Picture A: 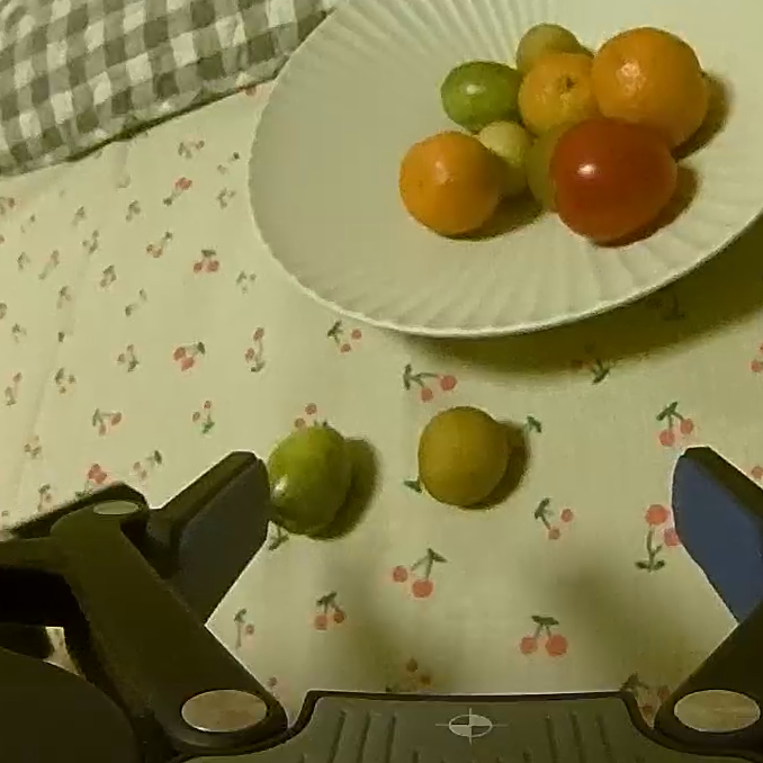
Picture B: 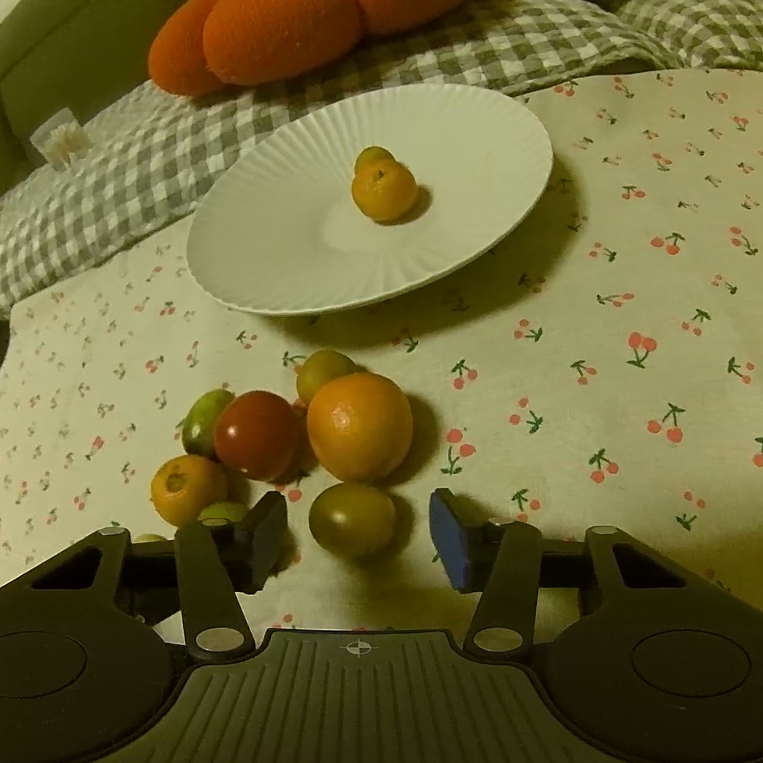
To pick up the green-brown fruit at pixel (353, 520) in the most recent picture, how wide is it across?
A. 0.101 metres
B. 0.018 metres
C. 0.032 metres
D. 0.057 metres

C.

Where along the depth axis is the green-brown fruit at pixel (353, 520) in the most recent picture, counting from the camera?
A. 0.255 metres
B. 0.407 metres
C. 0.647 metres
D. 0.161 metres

D.

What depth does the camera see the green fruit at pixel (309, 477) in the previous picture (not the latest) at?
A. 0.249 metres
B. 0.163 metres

A.

